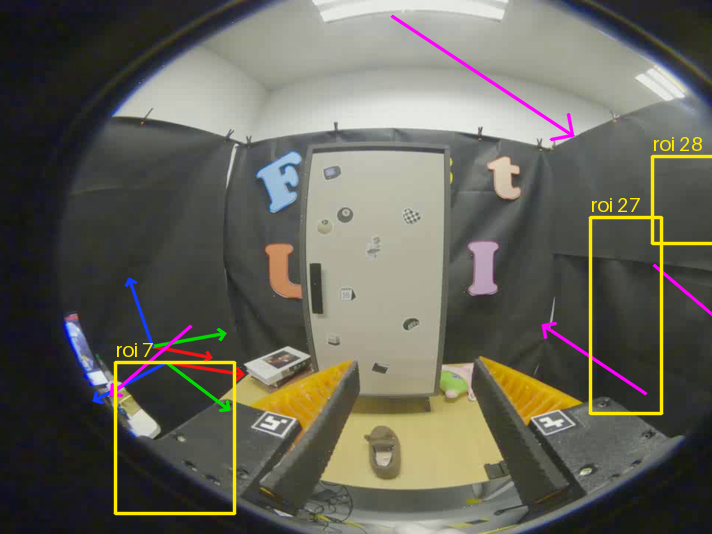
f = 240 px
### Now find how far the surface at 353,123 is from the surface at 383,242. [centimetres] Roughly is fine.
97 cm

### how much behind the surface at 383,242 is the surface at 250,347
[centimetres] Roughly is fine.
70 cm

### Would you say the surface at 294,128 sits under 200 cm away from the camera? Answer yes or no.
yes

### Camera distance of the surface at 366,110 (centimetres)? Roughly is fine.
97 cm

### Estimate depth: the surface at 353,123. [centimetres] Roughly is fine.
98 cm

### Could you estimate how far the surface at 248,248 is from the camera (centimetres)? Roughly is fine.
101 cm

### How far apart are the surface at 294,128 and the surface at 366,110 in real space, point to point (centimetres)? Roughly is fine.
39 cm

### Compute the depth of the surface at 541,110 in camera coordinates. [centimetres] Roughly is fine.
76 cm

